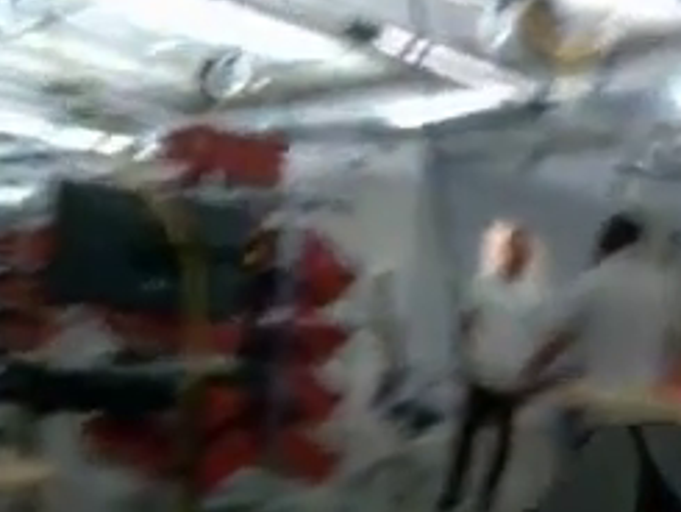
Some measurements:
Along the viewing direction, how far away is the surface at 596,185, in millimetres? 4567 mm.
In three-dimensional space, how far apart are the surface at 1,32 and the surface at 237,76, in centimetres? 112.5 cm.
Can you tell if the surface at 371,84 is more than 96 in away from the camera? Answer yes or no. Yes.
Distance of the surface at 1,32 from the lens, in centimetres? 505.4 cm.
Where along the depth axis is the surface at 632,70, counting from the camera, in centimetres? 451.7 cm.
